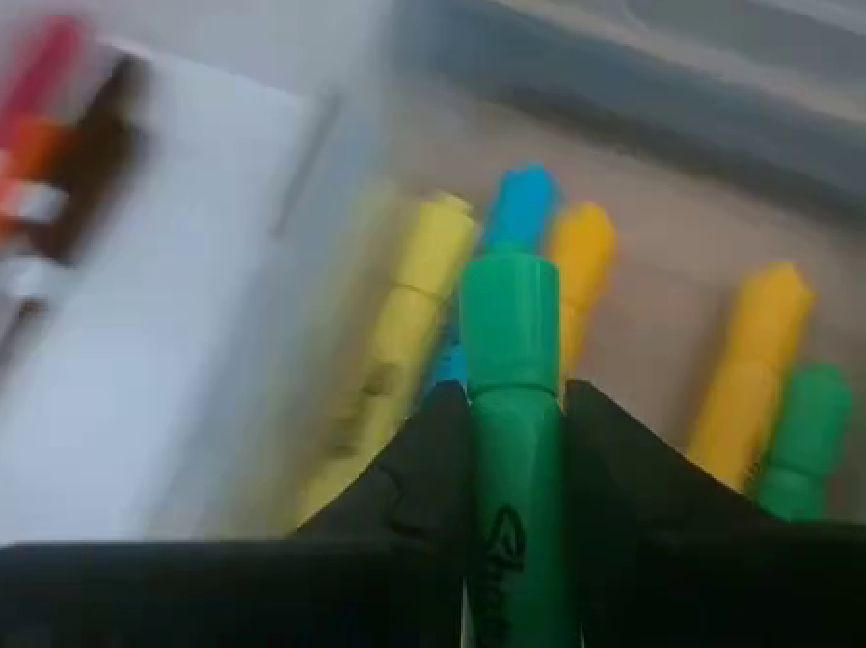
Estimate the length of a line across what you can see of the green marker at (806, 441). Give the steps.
Real size ≈ 1.5 cm
Edge pixels: (776, 433), (838, 450)
Size in pixels = sqrt((838 - 776)^2 + (450 - 433)^2) = 64 px
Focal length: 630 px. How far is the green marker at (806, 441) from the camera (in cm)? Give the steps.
Depth = focal length * real size / size in pixels = 630 * 1.5 / 64 = 14.8 cm
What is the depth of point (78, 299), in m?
0.18
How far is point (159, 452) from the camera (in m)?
0.17
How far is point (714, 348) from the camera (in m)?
0.17
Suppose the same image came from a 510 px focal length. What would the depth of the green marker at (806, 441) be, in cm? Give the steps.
Depth = focal length * real size / size in pixels = 510 * 1.5 / 64 = 12.0 cm
